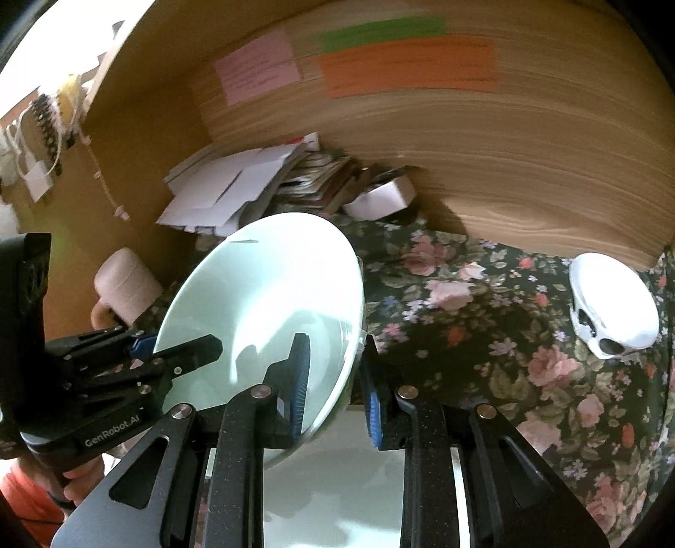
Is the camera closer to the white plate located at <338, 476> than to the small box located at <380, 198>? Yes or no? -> yes
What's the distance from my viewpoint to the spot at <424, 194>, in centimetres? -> Maybe 32.2 centimetres.
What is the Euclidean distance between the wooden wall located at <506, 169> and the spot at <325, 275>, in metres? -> Roughly 0.259 metres.
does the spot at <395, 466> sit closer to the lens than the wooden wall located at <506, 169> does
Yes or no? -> yes
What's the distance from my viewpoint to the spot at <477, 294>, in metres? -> Approximately 0.262 metres.
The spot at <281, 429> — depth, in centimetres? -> Around 6.8 centimetres.
